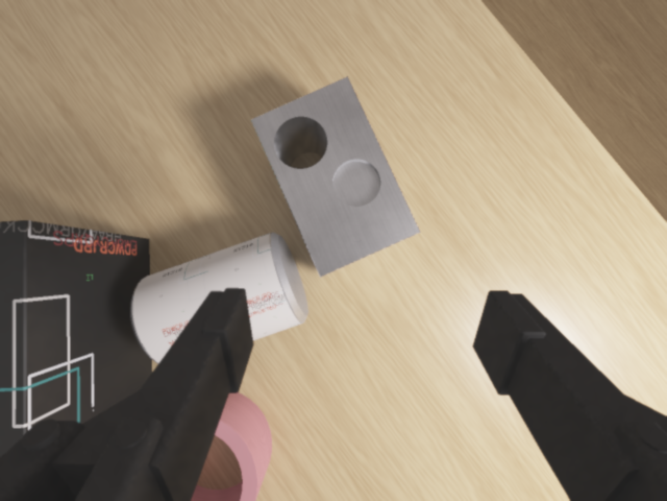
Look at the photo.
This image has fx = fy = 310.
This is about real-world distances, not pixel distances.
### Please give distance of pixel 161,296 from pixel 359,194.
Around 15 centimeters

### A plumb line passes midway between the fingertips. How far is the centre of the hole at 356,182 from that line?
Around 7 centimeters

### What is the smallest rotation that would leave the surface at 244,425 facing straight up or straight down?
Around 90 degrees

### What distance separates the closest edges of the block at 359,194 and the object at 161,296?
Around 2 centimeters

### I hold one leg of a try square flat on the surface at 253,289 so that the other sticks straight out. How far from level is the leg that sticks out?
Around 88 degrees

